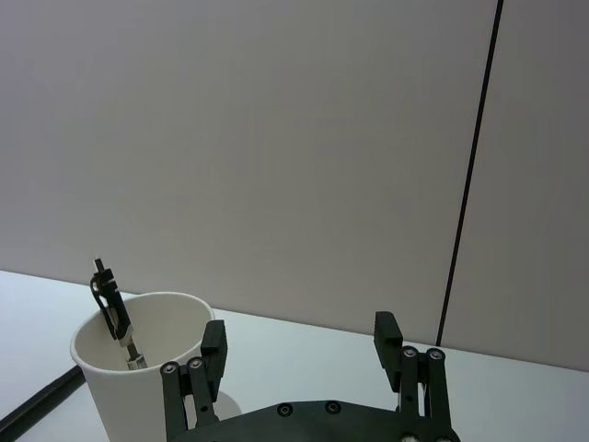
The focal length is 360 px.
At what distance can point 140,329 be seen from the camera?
278 mm

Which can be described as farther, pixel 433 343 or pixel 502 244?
pixel 433 343

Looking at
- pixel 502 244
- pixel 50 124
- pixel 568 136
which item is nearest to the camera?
pixel 568 136

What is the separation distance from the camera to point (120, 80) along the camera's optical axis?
391mm

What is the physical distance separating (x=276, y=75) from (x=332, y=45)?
0.193ft

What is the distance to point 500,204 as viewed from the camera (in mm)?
334

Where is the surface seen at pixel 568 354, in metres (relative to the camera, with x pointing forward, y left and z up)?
(0.364, -0.280, -0.134)

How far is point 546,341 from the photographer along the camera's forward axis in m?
0.365

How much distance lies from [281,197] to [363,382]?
203 millimetres

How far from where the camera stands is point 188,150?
15.69 inches

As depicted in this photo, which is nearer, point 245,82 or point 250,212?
point 245,82

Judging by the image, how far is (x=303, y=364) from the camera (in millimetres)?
372

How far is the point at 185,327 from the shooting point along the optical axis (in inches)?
10.96

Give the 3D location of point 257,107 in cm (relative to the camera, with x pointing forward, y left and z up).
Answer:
(36.2, 3.5, 11.4)

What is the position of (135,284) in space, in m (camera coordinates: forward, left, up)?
(0.484, 0.209, -0.085)

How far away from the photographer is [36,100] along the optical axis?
42.6cm

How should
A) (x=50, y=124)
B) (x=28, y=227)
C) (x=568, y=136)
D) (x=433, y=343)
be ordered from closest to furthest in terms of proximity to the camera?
(x=568, y=136)
(x=433, y=343)
(x=50, y=124)
(x=28, y=227)

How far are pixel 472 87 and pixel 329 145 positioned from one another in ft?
0.440

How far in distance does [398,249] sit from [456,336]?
0.118m

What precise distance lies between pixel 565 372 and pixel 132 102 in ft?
1.767

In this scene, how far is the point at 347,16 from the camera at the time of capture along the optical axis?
31.4cm

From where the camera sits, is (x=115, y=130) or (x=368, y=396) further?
(x=115, y=130)

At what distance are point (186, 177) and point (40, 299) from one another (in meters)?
0.270
